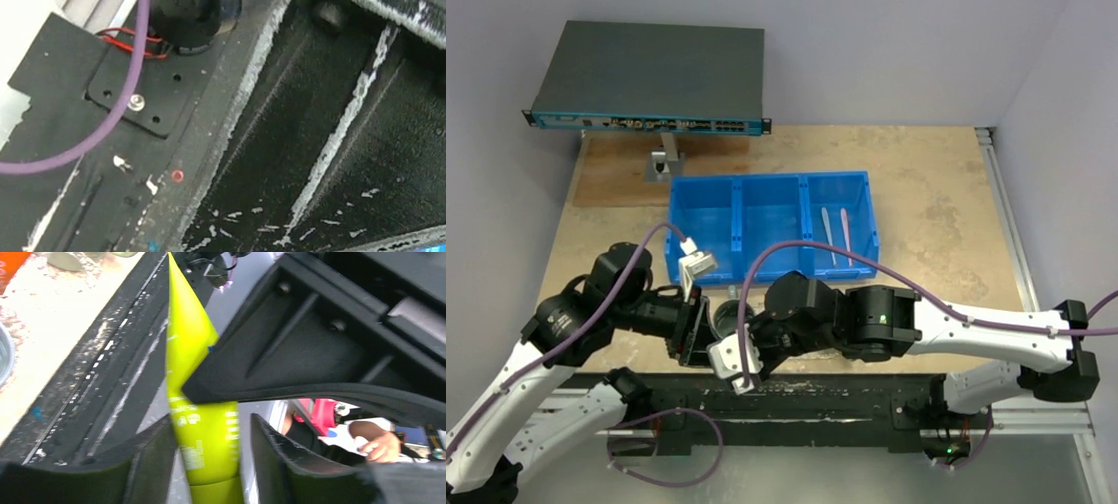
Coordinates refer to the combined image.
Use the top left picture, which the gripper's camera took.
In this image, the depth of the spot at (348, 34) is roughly 4.0 in.
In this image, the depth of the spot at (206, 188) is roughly 4.5 in.
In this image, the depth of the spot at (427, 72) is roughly 3.8 in.
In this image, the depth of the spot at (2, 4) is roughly 15.9 in.
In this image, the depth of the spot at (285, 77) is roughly 4.2 in.
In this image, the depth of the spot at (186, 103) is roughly 17.0 in.
